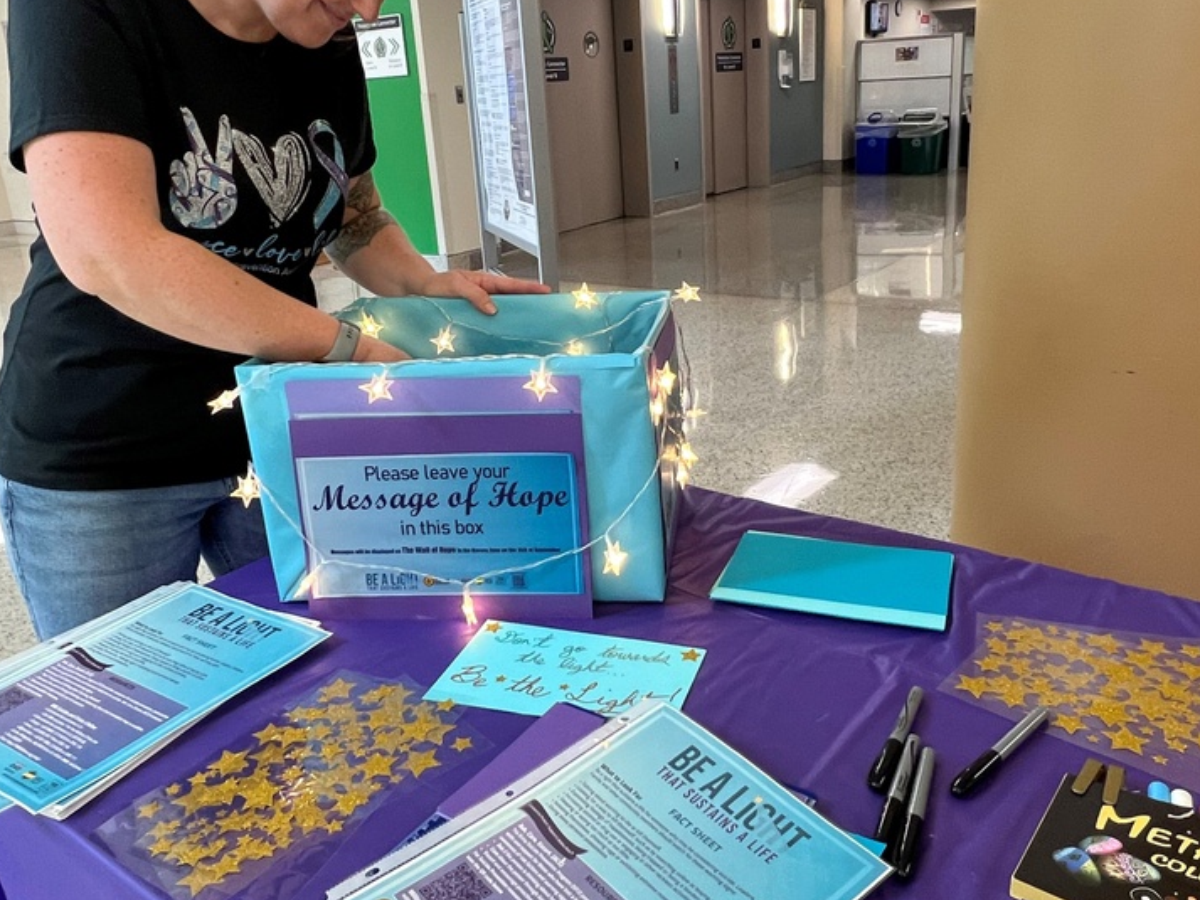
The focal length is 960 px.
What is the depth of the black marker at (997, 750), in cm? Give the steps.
Edge pixels: (952, 795), (1048, 709)
Real span across the line of sight ~ 8.6 cm
Apparent span = sqrt((1048 - 952)**2 + (795 - 709)**2) = 129 px
Depth = focal length * real span / apparent span = 960 * 8.6 / 129 = 64.0 cm
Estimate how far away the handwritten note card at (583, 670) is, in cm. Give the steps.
Edge pixels: (455, 657), (690, 691)
Real span across the line of sight ~ 19.2 cm
Apparent span = sqrt((690 - 455)**2 + (691 - 657)**2) = 237 px
Depth = focal length * real span / apparent span = 960 * 19.2 / 237 = 77.8 cm
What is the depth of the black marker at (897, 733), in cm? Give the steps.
Edge pixels: (919, 686), (873, 790)
Real span across the line of sight ~ 7.8 cm
Apparent span = sqrt((919 - 873)**2 + (790 - 686)**2) = 114 px
Depth = focal length * real span / apparent span = 960 * 7.8 / 114 = 65.7 cm
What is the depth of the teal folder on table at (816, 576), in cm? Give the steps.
Edge pixels: (726, 562), (952, 591)
Real span across the line of sight ~ 20.9 cm
Apparent span = sqrt((952 - 726)**2 + (591 - 562)**2) = 228 px
Depth = focal length * real span / apparent span = 960 * 20.9 / 228 = 88.0 cm
